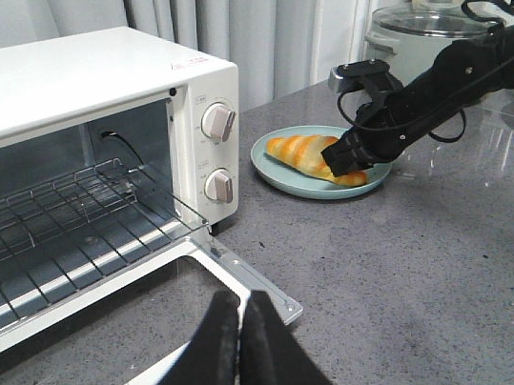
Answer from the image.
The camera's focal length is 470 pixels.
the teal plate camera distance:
65.5 centimetres
